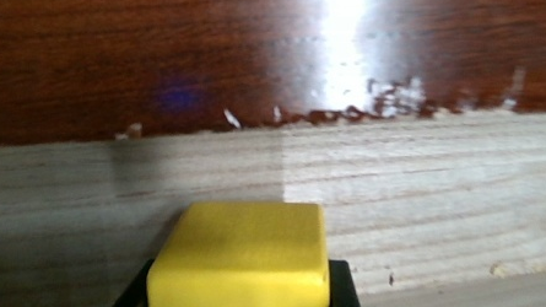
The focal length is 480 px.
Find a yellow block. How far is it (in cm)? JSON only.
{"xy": [237, 283], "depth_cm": 12.5}
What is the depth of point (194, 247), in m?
0.14
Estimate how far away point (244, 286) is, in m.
0.12
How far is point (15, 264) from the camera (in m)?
0.19
